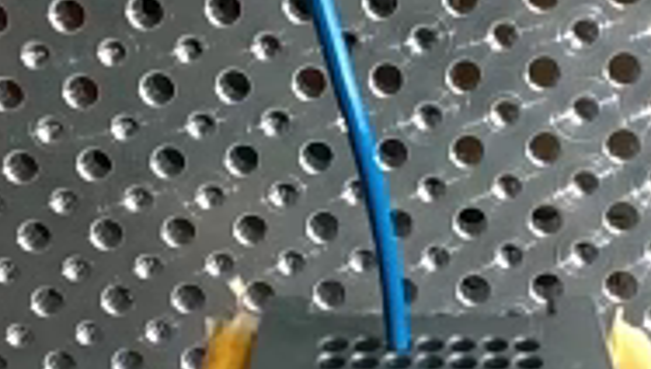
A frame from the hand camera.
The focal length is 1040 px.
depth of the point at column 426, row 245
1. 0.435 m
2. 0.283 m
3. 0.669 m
2
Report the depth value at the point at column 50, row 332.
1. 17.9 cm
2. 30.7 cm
2
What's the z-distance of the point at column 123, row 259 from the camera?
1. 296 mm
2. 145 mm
1
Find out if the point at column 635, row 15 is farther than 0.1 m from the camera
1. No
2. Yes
2
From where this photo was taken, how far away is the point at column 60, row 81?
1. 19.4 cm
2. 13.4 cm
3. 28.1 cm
3
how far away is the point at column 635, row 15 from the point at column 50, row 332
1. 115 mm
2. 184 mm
2
